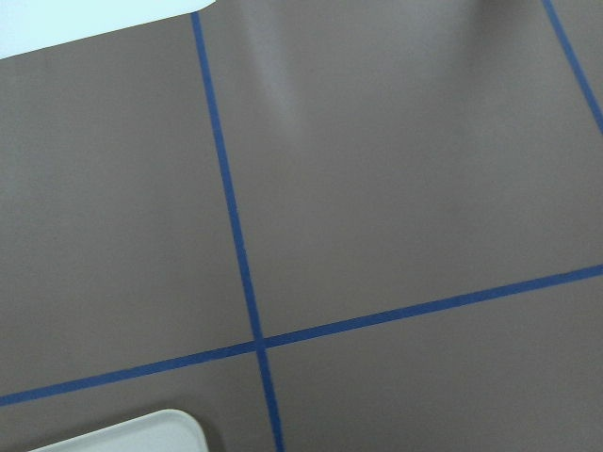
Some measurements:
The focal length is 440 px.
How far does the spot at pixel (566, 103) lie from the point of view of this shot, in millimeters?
464
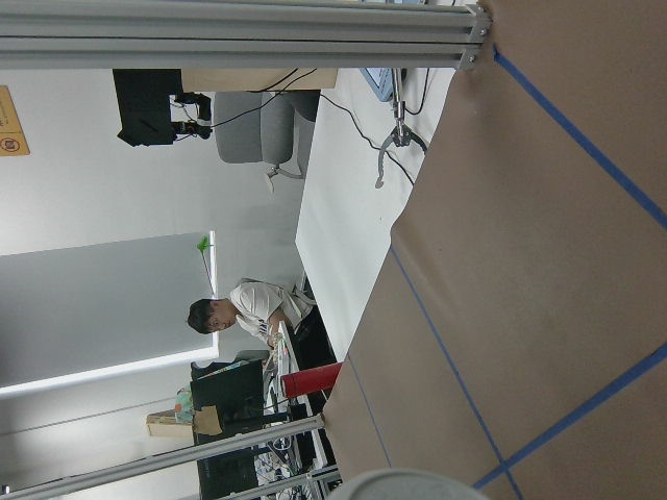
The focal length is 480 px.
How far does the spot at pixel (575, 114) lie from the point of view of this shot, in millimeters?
463
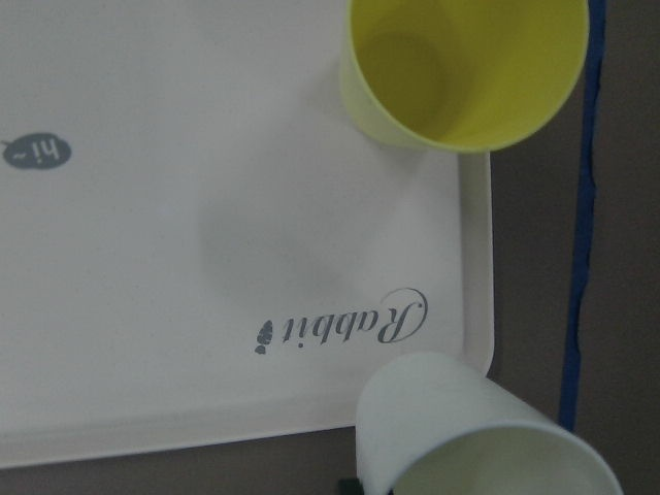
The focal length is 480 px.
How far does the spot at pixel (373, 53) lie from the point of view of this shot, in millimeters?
222
